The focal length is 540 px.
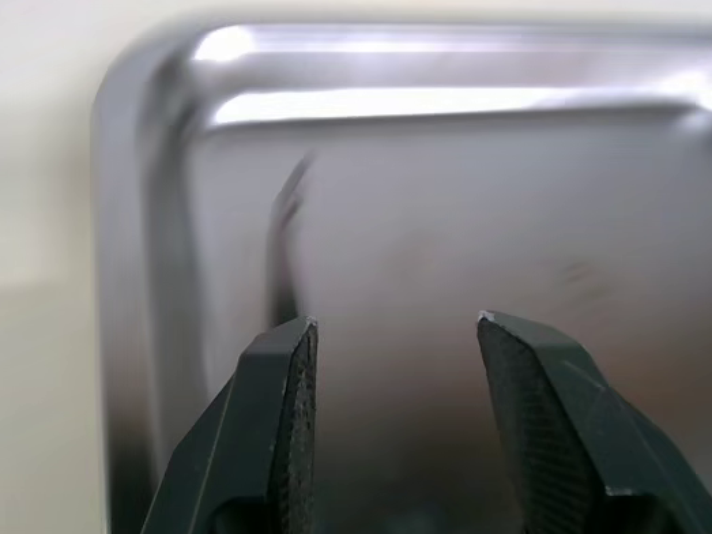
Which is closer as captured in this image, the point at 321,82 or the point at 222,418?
the point at 222,418

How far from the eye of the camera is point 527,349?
7.7 cm

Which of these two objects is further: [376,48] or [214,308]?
[376,48]

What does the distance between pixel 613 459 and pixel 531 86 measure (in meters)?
0.22

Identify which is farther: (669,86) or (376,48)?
(669,86)

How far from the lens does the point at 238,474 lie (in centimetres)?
5.9

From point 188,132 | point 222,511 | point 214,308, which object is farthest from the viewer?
point 188,132

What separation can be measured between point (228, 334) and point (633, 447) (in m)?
0.11

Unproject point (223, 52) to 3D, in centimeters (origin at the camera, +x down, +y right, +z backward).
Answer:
(-8.1, -5.0, -20.4)

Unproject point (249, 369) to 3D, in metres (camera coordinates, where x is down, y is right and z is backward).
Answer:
(0.014, -0.014, -0.072)

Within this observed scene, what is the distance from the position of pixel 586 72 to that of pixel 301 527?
247 mm

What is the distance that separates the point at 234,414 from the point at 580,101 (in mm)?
244

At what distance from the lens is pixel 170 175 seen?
181mm

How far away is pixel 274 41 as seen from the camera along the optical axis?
205 millimetres

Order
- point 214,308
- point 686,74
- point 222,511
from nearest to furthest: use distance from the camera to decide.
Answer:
point 222,511, point 214,308, point 686,74

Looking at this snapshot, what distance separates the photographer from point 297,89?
0.683 feet

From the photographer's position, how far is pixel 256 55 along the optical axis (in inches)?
8.03

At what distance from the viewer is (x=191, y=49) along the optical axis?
0.21m

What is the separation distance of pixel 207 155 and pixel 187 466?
14.4 centimetres

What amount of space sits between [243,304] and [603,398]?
0.11 meters

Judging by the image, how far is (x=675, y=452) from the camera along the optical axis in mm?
61

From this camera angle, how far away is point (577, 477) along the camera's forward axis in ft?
0.20

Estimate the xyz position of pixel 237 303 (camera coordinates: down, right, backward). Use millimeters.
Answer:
(11, -35, -160)
